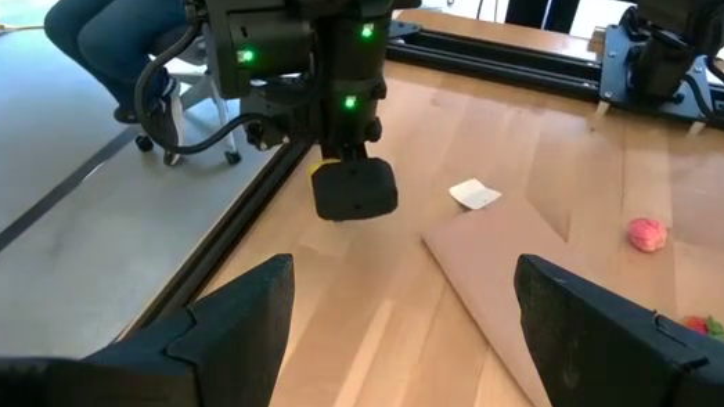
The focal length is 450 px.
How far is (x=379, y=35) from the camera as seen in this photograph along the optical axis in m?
0.314

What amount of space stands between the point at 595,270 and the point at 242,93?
12.95 inches

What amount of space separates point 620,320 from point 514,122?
1.679 ft

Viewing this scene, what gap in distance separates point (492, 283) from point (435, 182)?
13.2cm

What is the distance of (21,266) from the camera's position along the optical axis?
144.4 centimetres

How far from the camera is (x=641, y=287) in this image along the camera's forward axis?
1.249 ft

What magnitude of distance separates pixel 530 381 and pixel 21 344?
1.453 m

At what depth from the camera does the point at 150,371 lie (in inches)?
2.15

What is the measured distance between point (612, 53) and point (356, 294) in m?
0.495

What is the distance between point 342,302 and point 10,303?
1.439 m

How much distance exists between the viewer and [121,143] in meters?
1.850

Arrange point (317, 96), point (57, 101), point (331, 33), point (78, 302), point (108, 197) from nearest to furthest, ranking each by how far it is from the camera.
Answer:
1. point (331, 33)
2. point (317, 96)
3. point (78, 302)
4. point (108, 197)
5. point (57, 101)

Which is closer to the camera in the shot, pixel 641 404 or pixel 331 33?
pixel 641 404

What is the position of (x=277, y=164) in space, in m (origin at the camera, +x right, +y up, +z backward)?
(-0.091, 0.043, -0.483)

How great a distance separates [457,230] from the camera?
1.412ft

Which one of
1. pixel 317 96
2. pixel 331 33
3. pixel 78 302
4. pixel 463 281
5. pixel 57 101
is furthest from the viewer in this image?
pixel 57 101

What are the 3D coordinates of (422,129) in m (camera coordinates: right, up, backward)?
(0.073, 0.089, -0.538)

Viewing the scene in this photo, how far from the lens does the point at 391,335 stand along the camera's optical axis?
1.189 ft

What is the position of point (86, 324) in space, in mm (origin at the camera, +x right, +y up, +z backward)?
(-799, -351, -1301)

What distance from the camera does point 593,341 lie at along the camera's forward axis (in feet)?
0.244

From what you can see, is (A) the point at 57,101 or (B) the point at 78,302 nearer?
(B) the point at 78,302

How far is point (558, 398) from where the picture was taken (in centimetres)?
8.7

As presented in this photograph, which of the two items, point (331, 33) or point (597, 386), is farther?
point (331, 33)
